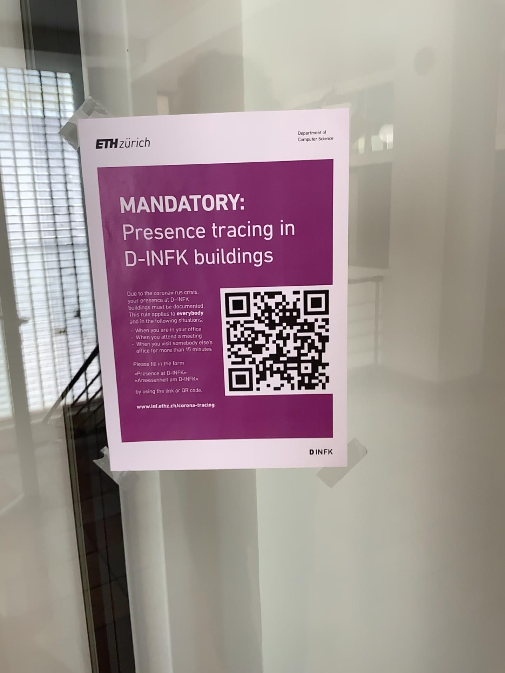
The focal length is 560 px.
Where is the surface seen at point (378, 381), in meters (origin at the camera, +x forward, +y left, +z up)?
(0.99, -0.22, -0.09)

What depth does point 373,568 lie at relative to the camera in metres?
1.07

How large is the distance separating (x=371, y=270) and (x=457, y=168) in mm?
213

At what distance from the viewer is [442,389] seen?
3.05ft

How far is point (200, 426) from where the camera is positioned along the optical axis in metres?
0.49

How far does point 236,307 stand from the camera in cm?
47

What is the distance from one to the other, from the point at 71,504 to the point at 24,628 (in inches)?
23.0

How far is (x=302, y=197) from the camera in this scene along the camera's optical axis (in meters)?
0.45

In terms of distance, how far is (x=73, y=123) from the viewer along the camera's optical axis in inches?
20.2

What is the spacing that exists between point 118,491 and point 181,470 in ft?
0.45

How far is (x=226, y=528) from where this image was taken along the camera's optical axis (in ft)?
3.77

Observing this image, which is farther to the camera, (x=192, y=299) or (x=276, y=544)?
(x=276, y=544)

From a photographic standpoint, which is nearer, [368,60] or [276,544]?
[368,60]

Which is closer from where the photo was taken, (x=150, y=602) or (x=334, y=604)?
(x=150, y=602)

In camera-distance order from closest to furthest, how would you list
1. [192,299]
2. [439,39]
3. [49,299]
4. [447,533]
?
[192,299] → [439,39] → [447,533] → [49,299]

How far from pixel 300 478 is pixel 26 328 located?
0.63m

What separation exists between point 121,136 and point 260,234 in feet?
0.44

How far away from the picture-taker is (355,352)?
101 centimetres

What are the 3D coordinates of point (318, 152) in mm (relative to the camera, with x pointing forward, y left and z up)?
(447, -53, 140)

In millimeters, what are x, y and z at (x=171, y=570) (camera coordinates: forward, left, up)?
(1015, 145, -435)

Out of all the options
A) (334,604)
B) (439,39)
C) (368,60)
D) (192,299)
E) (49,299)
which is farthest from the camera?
(334,604)

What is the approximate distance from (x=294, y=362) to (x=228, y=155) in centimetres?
18

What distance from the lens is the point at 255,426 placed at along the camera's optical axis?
50cm
